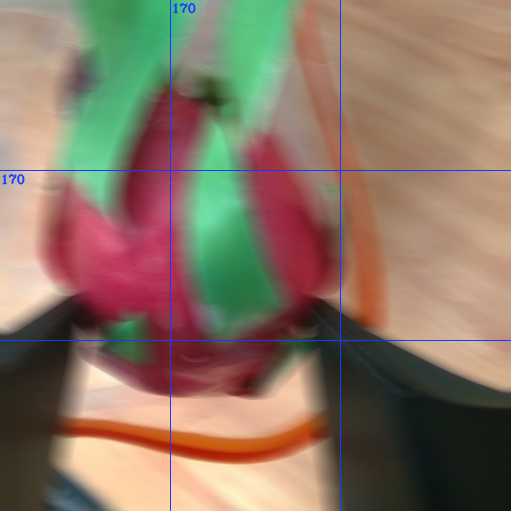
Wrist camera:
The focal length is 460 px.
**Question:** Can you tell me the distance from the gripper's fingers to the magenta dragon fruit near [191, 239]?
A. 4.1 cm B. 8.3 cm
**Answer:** A

